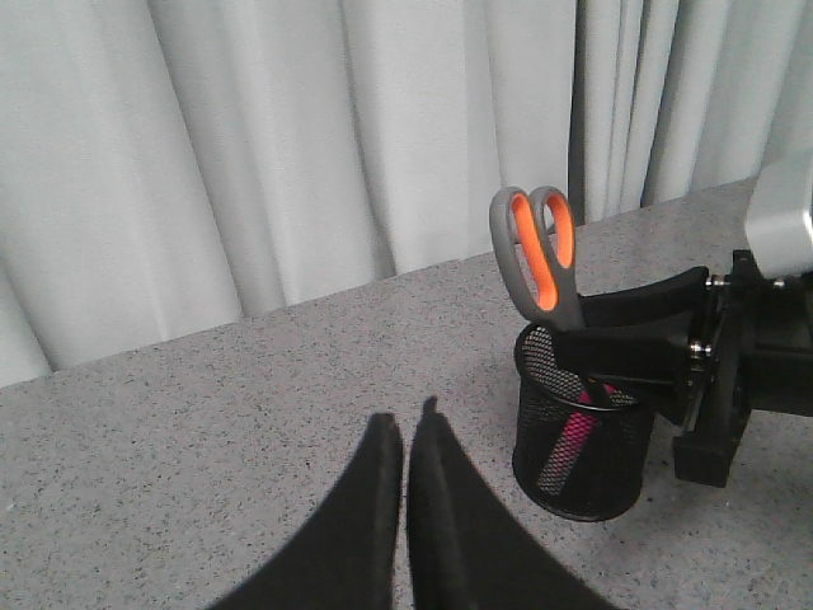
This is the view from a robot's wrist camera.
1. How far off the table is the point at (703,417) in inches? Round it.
5
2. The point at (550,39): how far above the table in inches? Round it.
8
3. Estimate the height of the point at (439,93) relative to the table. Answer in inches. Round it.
7
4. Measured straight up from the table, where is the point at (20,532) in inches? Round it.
0
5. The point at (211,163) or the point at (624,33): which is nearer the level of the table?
point at (211,163)
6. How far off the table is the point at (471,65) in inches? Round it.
8
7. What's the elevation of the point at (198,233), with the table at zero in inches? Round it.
4
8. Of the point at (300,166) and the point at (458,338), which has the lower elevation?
point at (458,338)
